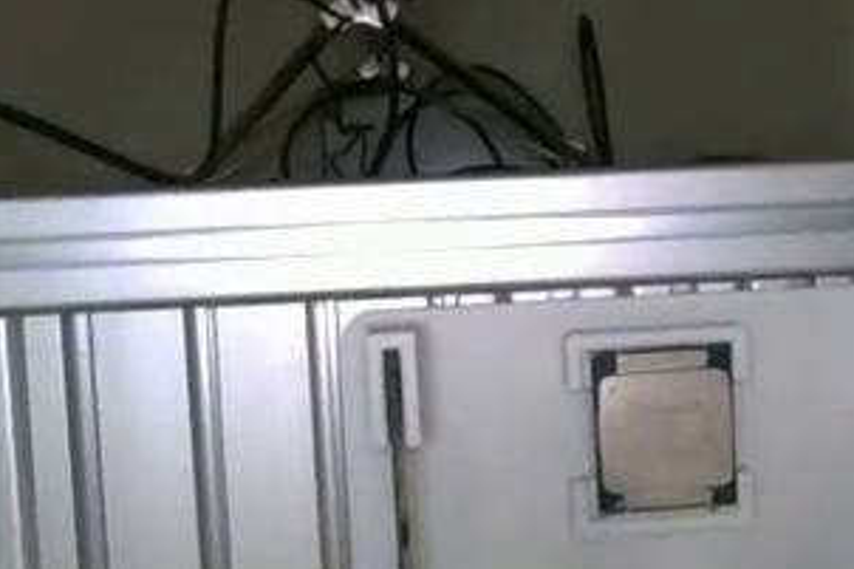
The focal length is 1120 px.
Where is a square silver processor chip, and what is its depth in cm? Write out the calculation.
Position in the image: (663, 397)
Edges: (660, 348), (669, 506)
Size in the image = √((669 − 660)² + (506 − 348)²) = 158 px
Physical size ≈ 5.0 cm
Distance from the camera = focal length × physical size ÷ size in the image = 1120 × 5.0 ÷ 158 = 35.4 cm
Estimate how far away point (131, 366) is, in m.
0.359
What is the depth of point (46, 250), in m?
0.357
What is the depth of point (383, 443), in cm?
33.3
